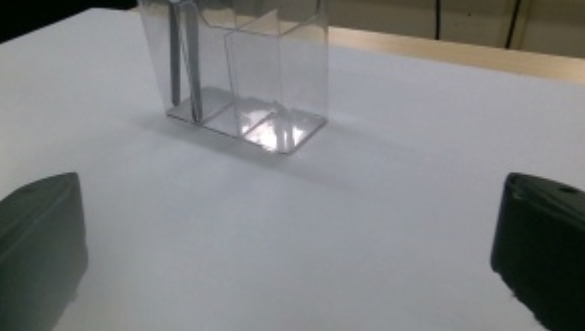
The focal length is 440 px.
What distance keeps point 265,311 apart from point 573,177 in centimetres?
19.6

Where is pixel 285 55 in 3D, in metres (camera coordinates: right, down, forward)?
(-0.005, -0.066, 0.259)

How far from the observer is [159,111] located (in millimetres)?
364

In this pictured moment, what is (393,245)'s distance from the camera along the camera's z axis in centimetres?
23.0

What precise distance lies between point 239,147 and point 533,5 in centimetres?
130.6

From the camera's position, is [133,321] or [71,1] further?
[71,1]

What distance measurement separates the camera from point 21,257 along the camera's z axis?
0.06 metres

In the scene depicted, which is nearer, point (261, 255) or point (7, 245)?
point (7, 245)

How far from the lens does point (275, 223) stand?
247 millimetres

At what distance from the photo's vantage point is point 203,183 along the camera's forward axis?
28.0 centimetres

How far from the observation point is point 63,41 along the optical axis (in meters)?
0.53

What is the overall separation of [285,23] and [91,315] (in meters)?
0.22

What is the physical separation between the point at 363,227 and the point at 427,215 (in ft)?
0.12

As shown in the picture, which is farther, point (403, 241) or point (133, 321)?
point (403, 241)

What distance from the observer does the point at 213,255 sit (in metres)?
0.23

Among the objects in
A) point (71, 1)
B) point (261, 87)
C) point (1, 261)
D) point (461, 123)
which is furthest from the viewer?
point (71, 1)

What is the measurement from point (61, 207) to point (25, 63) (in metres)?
0.50

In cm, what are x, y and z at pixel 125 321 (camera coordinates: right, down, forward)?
(-7.9, 7.3, 19.8)

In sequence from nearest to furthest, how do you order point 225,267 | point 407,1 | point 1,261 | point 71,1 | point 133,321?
point 1,261 < point 133,321 < point 225,267 < point 71,1 < point 407,1

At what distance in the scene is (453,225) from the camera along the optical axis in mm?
241

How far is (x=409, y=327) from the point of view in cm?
19.2

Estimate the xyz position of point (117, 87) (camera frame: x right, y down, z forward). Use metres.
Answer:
(-0.171, -0.076, 0.409)

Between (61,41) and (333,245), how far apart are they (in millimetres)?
482
